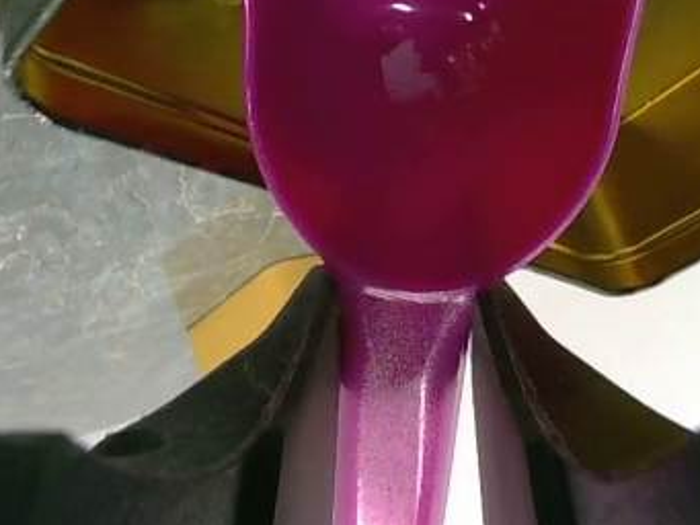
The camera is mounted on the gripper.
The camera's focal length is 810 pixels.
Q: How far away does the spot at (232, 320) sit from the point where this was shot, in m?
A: I'd say 0.488 m.
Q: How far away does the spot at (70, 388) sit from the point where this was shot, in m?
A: I'd say 0.554 m.
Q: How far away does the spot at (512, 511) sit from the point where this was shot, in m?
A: I'd say 0.090 m.
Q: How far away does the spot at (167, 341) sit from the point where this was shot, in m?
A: I'd say 0.534 m.
